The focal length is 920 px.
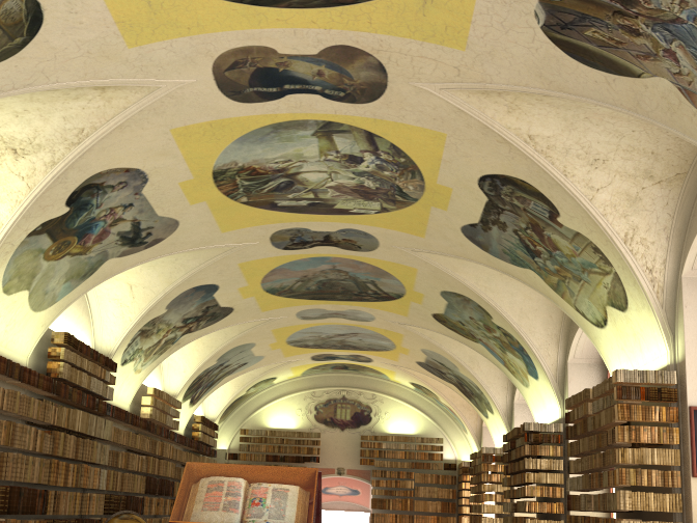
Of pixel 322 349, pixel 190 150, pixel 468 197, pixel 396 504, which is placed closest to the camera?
pixel 190 150

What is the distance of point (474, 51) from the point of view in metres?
11.5

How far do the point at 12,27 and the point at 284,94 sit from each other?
4.25 meters

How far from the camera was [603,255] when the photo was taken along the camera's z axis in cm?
1466

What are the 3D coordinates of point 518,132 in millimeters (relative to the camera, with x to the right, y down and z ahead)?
(2372, -1808, 13190)

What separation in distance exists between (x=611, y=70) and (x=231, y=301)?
51.4 ft

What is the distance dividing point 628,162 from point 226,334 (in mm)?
17499

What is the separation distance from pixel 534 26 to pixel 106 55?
208 inches

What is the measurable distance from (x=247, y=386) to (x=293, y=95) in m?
24.7

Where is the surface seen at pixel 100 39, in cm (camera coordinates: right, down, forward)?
(-307, -273, 1130)

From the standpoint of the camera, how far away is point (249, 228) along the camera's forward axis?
1939 centimetres

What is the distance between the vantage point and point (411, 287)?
23359 mm

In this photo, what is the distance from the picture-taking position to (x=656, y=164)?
1320 centimetres

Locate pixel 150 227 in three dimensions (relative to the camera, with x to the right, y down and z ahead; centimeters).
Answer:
(-381, -65, 1756)

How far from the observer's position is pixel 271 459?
3771 centimetres

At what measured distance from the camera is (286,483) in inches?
327

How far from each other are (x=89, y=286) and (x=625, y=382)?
10.4 m

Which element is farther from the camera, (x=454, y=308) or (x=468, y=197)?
(x=454, y=308)

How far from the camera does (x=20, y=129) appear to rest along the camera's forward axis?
520 inches

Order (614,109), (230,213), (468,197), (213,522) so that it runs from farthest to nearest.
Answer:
(230,213) > (468,197) > (614,109) > (213,522)

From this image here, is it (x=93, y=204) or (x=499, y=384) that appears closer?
(x=93, y=204)

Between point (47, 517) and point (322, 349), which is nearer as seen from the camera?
point (47, 517)

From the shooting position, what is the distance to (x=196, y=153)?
597 inches
